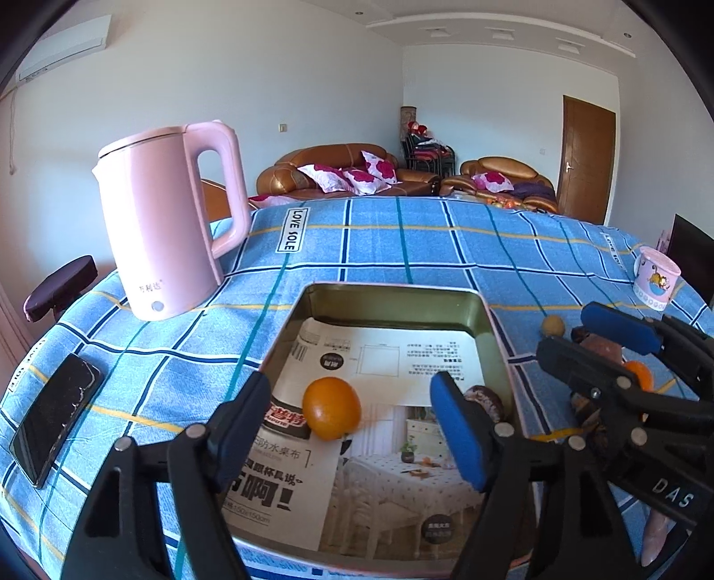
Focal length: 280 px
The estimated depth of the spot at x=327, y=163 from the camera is 246.5 centimeters.
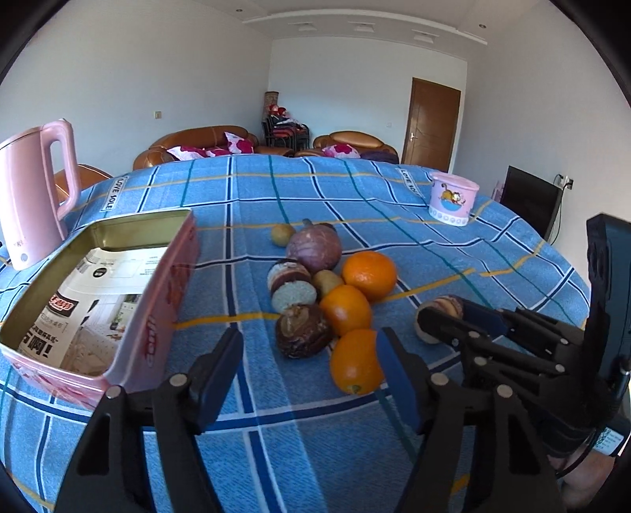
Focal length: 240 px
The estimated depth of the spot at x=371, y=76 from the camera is 301.1 centimeters.
